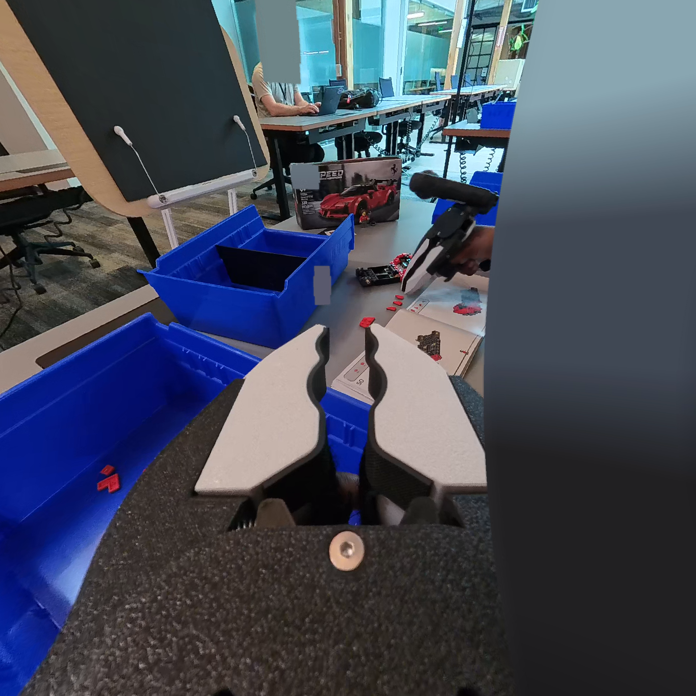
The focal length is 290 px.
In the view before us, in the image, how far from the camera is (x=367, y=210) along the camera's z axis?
2.509ft

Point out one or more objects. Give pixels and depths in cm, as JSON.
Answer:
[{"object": "car", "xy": [380, 273], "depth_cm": 57.7}]

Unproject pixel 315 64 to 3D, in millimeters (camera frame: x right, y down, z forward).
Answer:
(-511, -4465, 4597)

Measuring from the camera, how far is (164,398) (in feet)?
1.11

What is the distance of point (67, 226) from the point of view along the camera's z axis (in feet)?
9.58

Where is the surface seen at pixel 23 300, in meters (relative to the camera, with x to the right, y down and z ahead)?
(-2.096, -0.305, 1.886)

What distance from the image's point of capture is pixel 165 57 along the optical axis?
42.9 centimetres

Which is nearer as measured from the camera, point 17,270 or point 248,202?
point 17,270

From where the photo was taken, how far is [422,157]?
4564 millimetres

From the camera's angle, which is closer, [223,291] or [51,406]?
[51,406]

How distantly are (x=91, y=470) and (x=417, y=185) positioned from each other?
0.50m

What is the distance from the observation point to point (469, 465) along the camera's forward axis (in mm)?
68

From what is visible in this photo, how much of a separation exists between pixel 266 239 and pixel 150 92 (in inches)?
10.51

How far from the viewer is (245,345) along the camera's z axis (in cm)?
42.9

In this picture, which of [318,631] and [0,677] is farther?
[0,677]

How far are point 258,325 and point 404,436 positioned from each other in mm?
349

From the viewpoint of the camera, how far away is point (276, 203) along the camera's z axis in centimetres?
324.4

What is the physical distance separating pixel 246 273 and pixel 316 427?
505 millimetres
